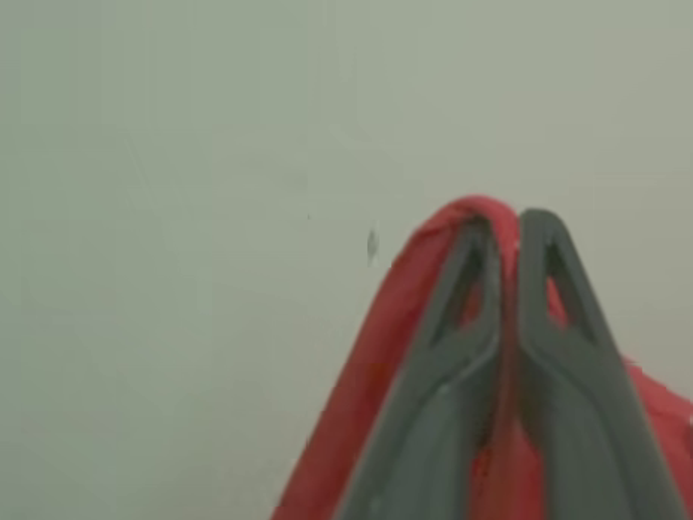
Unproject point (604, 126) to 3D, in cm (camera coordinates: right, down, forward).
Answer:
(10.0, -5.2, 26.7)

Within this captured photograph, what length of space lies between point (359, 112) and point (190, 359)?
10.1 centimetres

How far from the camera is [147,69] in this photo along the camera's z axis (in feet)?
0.794

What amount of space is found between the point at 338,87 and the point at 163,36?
5.7cm

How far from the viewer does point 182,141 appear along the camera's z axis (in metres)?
0.246

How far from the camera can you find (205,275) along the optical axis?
0.254 meters

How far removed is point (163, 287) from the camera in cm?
25.2

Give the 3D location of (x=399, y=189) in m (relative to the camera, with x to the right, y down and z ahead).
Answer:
(0.020, -0.025, 0.259)

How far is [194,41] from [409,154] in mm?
80

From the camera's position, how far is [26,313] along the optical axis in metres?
0.247

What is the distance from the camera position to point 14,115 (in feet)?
0.781

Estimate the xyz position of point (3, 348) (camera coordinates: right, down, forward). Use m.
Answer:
(-0.104, 0.027, 0.248)

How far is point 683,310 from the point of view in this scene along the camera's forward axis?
287 mm

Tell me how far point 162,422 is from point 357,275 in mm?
80

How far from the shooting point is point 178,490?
0.264m

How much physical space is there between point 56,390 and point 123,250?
1.94 inches

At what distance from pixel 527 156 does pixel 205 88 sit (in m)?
0.116

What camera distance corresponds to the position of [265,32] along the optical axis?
25.0 cm
